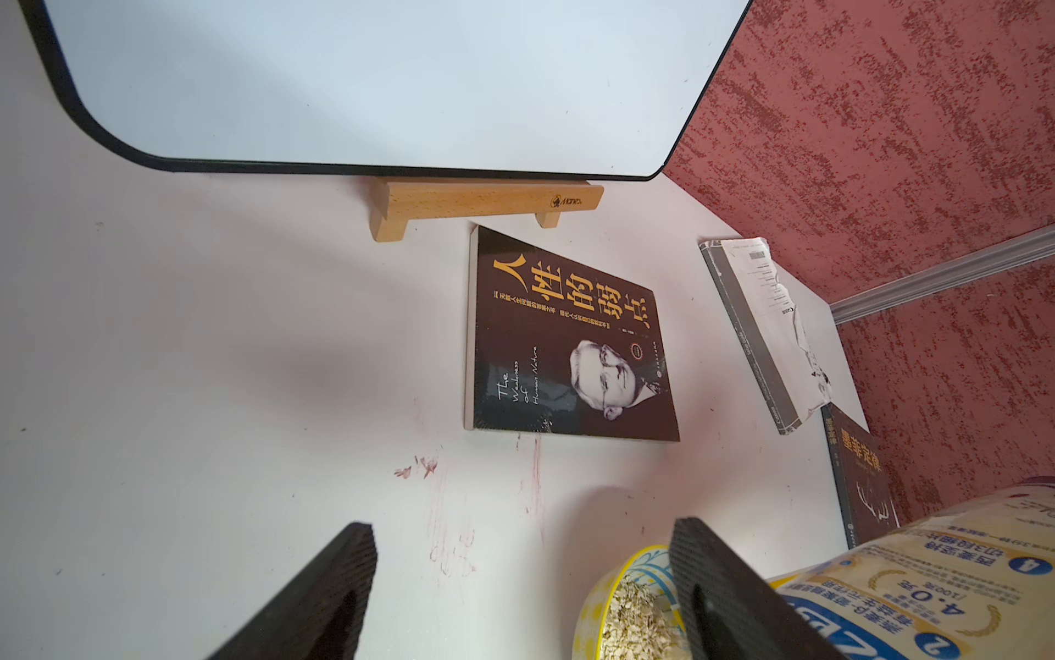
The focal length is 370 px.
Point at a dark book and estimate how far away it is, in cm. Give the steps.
Pixel: (566, 369)
Opposite edges: (569, 434), (579, 263)
Size in the image = √((579 - 569)² + (434 - 263)²) = 171 px
Actual size ≈ 14.5 cm
Distance = focal length · actual size / size in the image = 370 · 14.5 / 171 = 31.4 cm
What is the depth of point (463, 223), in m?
0.297
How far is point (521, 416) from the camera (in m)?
0.256
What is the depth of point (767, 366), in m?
0.496
